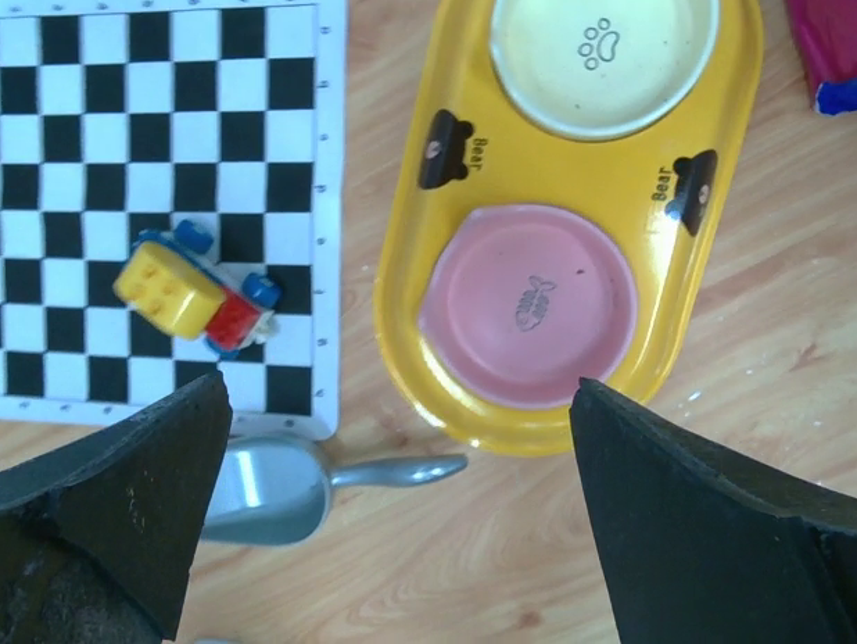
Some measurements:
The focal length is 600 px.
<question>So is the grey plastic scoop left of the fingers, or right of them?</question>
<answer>left</answer>
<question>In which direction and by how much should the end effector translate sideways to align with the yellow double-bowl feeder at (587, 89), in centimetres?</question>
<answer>right by 11.2</answer>
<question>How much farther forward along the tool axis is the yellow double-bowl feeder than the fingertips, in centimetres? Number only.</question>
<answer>25.8</answer>
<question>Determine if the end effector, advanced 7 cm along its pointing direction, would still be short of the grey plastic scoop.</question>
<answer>Yes.</answer>
